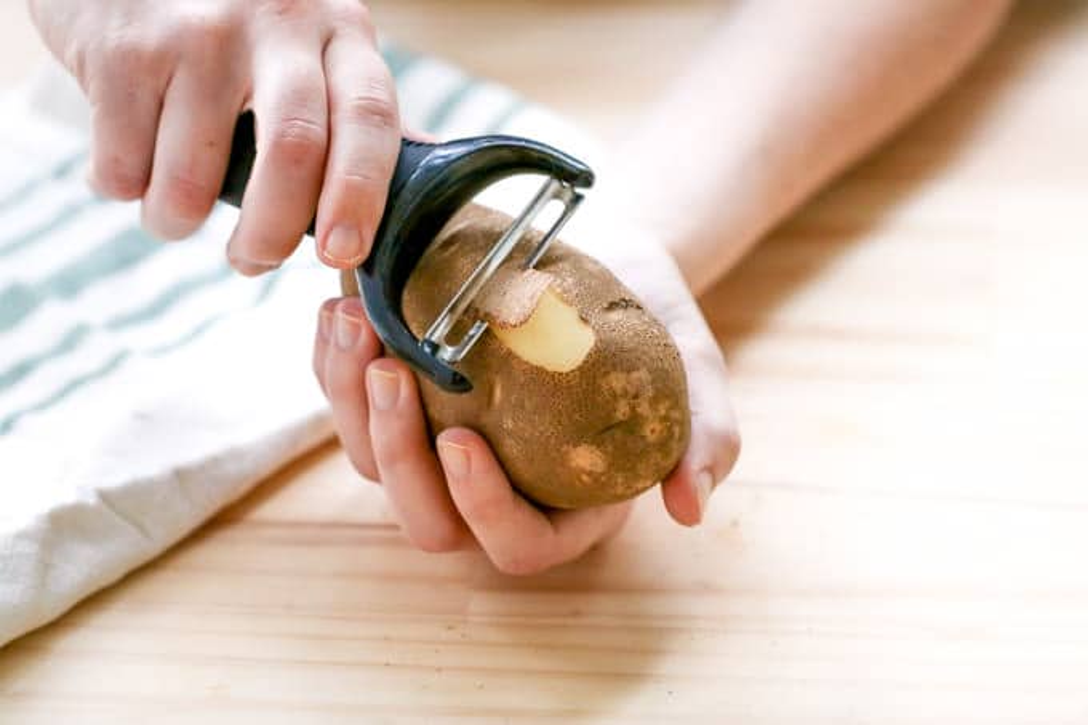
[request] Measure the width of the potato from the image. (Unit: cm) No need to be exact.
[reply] About 6 centimetres across.
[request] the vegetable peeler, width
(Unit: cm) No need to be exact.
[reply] Probably around 7 centimetres.
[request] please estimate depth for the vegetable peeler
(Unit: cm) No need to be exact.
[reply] I'd estimate 53 centimetres.
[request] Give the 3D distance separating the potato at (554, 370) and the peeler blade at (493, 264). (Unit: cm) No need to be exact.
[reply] About 3 centimetres.
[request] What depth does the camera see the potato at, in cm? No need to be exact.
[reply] About 52 centimetres from the camera.
